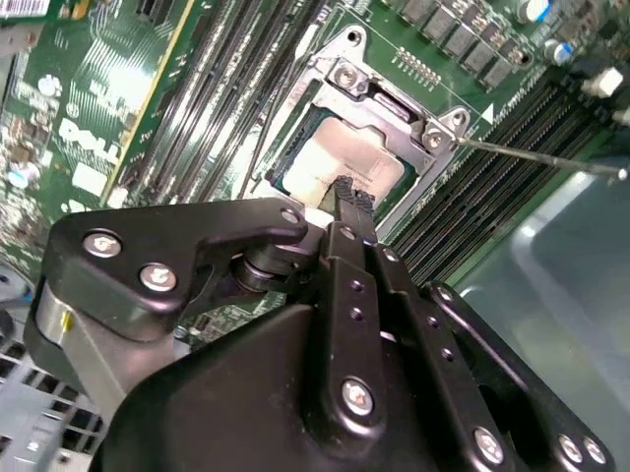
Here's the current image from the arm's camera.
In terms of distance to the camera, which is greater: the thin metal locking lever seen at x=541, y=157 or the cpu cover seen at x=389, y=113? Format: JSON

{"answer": "cpu cover"}

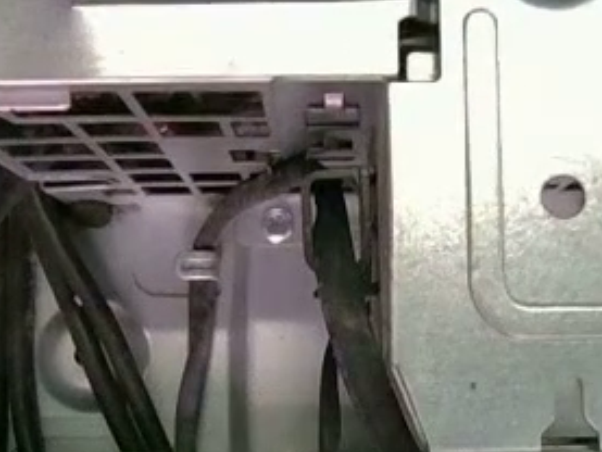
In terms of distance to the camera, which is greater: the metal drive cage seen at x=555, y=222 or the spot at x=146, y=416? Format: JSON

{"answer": "spot at x=146, y=416"}

